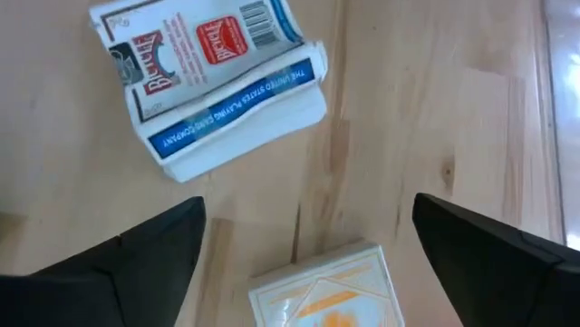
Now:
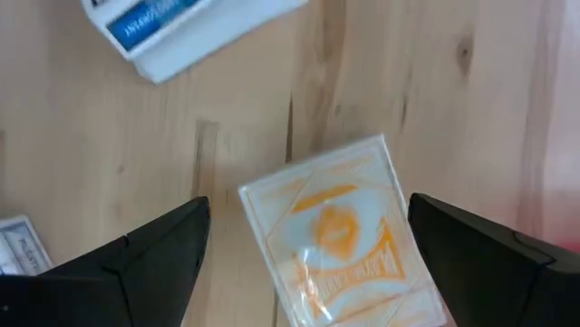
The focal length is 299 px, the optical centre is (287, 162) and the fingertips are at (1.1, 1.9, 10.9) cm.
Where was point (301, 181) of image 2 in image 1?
[306, 287]
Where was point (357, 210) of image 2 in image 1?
[357, 316]
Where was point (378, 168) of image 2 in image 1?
[376, 278]
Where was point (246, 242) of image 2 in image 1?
out of view
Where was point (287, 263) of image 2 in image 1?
out of view
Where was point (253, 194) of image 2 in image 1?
[262, 298]
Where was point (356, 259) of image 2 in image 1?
out of view
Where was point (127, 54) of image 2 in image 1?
[160, 161]
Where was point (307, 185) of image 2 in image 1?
[312, 292]
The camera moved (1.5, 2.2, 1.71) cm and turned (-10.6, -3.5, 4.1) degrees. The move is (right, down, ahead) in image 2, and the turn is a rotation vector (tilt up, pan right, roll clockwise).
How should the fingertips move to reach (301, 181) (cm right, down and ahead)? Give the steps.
In image 1: (306, 287)
Lens distortion: small
Corrected for the turn = (306, 287) rotated by (10.6, 3.5, -4.1) degrees = (329, 224)
Parallax in y = 224 - 181 = 43 px
Pixels from centre = 224 - 162 = 62 px
Depth = (focal length * move down - pixels from centre * move ahead) / parallax = (299 * 2.2 - 62 * 1.71) / 43 = (657.8 - 106.02) / 43 = 551.78 / 43 = 12.8 cm
Right of the camera = (x - centre x) * depth / focal length = (301 - 287) * 12.8 / 299 = 0.6 cm
Down from the camera = (y - centre y) * depth / focal length = (181 - 162) * 12.8 / 299 = 0.8 cm
Offset = (right, down, depth) - fingertips = (0.6, 0.8, 12.8) - (1.1, 1.9, 10.9) = (-0.5, -1.1, 1.9) cm
Would closing now pinch that exact spot? no
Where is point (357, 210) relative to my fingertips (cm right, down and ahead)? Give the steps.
In image 1: (357, 316)
Lens distortion: small
Corrected for the turn = (357, 316) rotated by (10.6, 3.5, -4.1) degrees = (379, 248)
Parallax in y = 248 - 210 = 38 px
Pixels from centre = 248 - 162 = 86 px
Depth = (focal length * move down - pixels from centre * move ahead) / parallax = (299 * 2.2 - 86 * 1.71) / 38 = (657.8 - 147.06) / 38 = 510.74 / 38 = 13.4 cm
Right of the camera = (x - centre x) * depth / focal length = (357 - 287) * 13.4 / 299 = 3.1 cm
Down from the camera = (y - centre y) * depth / focal length = (210 - 162) * 13.4 / 299 = 2.2 cm
Offset = (right, down, depth) - fingertips = (3.1, 2.2, 13.4) - (1.1, 1.9, 10.9) = (2.0, 0.3, 2.5) cm
Would closing now pinch that exact spot? no
